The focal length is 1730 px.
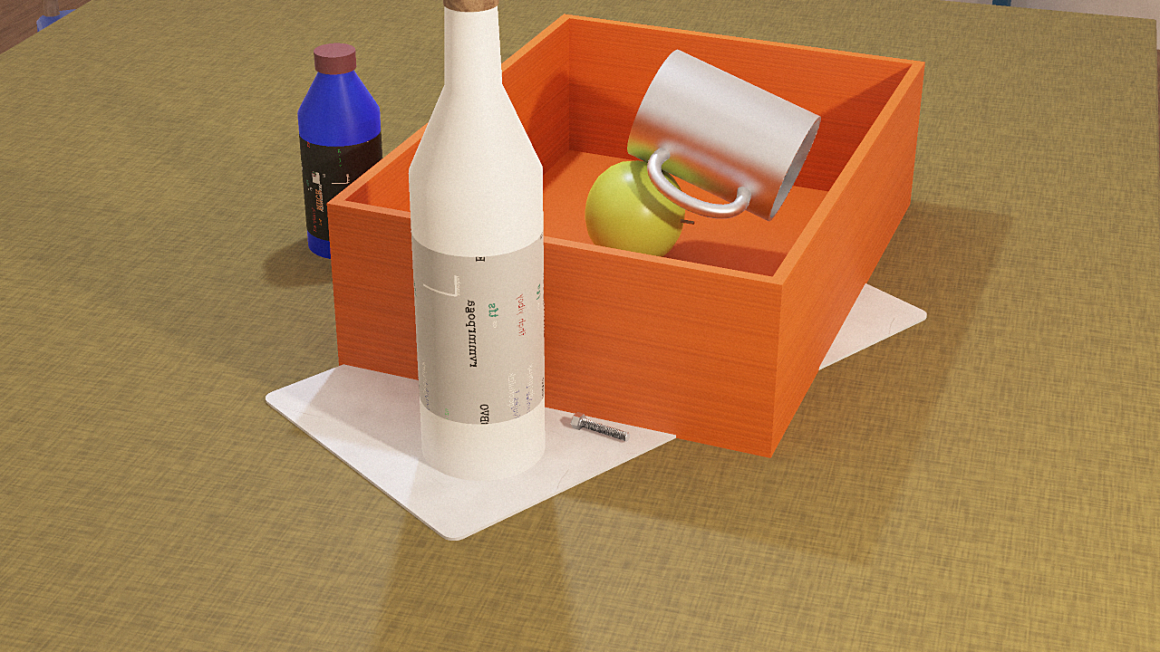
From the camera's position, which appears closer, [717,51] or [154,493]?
[154,493]

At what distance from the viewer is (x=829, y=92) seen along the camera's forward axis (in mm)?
1361

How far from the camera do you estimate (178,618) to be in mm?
923

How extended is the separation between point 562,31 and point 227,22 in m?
0.51

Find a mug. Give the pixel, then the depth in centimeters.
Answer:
[720,139], 120.6 centimeters

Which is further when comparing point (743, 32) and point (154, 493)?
point (743, 32)

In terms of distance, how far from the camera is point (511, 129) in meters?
0.95

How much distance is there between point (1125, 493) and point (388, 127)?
2.467ft

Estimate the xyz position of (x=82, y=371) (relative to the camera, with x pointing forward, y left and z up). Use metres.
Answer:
(1.151, 0.332, -0.030)

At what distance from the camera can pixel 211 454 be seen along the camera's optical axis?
3.490 ft

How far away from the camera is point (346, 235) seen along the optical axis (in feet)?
3.63

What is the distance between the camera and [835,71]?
1.35 metres

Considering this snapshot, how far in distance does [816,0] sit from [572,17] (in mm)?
500

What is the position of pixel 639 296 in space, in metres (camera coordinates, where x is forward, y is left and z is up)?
(1.044, -0.036, 0.018)

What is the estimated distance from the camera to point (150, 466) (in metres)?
1.05

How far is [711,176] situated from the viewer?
4.003 feet

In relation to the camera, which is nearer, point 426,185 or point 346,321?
point 426,185

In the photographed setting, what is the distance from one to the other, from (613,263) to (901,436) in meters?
0.21
